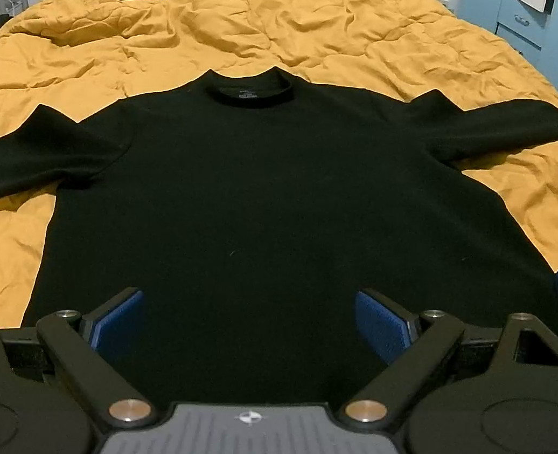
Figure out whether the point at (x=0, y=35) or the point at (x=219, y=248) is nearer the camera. point at (x=219, y=248)
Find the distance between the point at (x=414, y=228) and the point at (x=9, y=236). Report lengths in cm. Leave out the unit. 43.0
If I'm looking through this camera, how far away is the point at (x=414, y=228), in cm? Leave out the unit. 39.7
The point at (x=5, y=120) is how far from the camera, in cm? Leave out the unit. 53.4
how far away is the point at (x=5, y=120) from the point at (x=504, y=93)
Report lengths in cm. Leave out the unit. 87.6
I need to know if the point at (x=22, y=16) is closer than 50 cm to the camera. nope
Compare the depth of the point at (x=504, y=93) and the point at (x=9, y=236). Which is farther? point at (x=504, y=93)
